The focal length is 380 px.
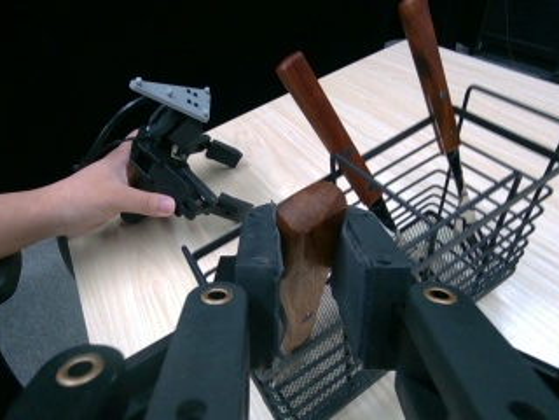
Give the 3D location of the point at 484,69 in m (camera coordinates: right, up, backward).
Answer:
(0.286, 0.196, -0.532)

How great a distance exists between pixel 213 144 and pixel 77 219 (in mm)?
169

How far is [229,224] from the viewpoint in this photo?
404mm

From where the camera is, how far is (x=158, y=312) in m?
0.34

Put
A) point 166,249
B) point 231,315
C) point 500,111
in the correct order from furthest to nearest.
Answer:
point 500,111
point 166,249
point 231,315

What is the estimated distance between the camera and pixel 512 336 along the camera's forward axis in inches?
10.79

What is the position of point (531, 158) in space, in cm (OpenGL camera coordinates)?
(26.1, 5.3, -39.5)

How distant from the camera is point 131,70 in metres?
1.07

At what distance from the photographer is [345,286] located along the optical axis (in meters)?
0.09

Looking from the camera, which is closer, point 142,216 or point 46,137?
point 142,216

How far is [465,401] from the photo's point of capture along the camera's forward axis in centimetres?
4.9

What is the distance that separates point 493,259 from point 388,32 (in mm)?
1577

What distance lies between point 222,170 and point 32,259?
1234mm

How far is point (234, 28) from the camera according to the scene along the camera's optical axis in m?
1.18

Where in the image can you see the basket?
(470, 210)

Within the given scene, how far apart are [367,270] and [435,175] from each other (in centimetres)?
36.3

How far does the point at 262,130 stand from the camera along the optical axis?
52.2 centimetres

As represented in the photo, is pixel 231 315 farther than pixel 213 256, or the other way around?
pixel 213 256
